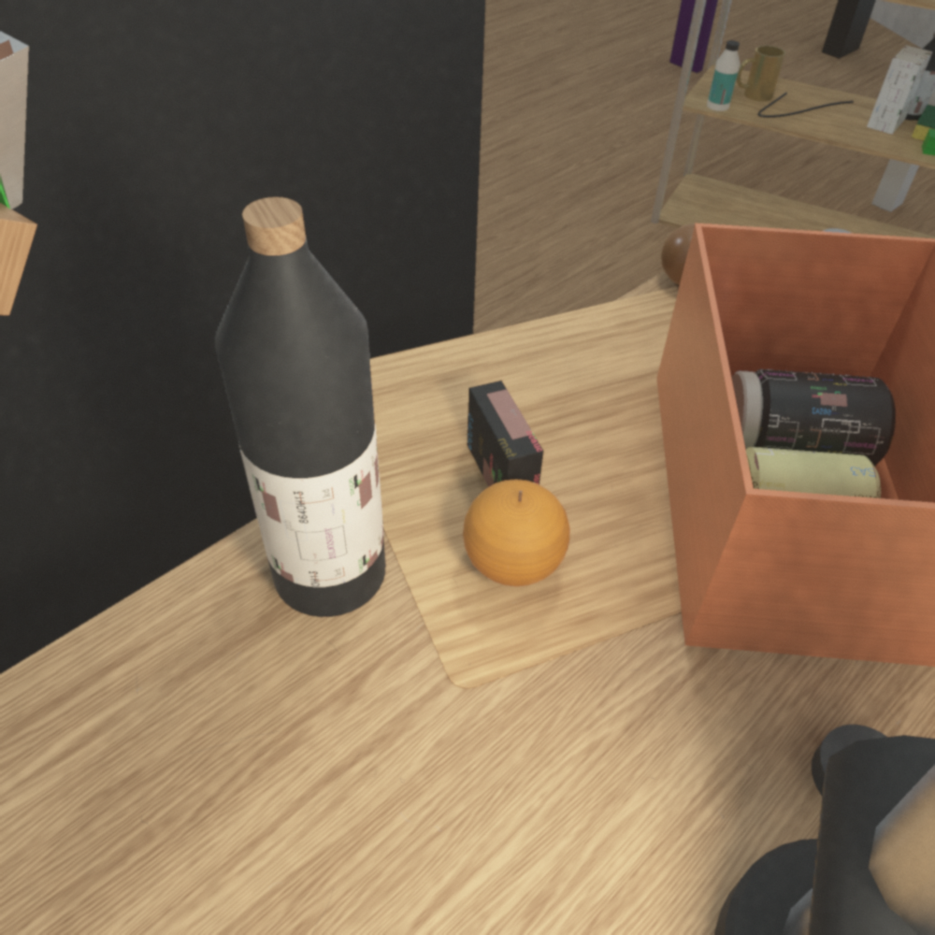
the box at (501, 437) distance to camera: 0.67 metres
nearest to cam (the jar at (815, 412)|the bottle at (304, 417)): the bottle
farther one between point (740, 462) and point (154, 418): point (154, 418)
